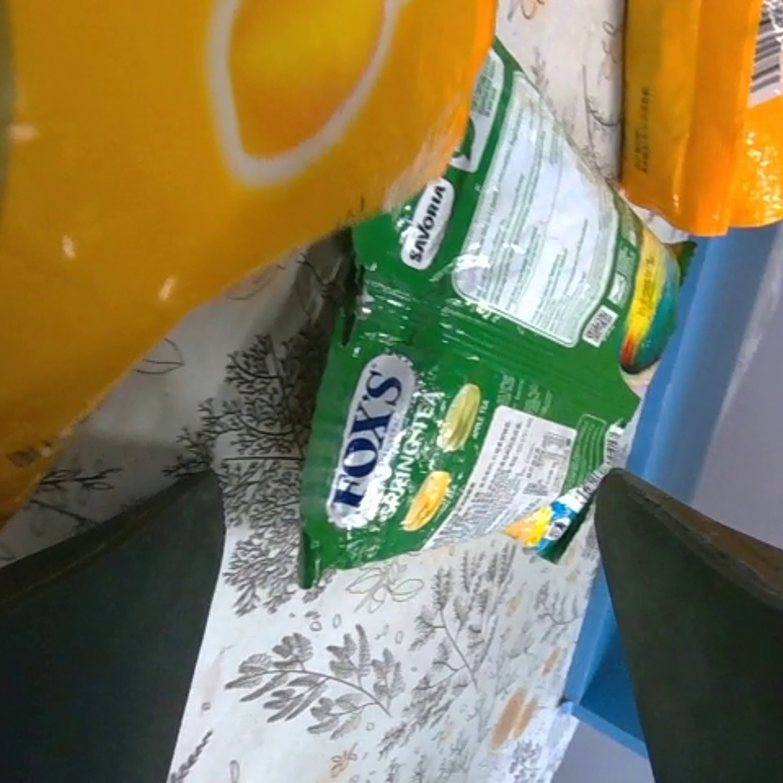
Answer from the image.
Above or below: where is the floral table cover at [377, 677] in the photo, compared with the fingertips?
The floral table cover at [377, 677] appears below the fingertips in the photo.
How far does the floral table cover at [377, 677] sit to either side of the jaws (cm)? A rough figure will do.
1 cm to the left, roughly.
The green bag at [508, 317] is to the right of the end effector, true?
Yes.
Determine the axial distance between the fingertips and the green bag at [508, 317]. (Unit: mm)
I'd say 52 mm.
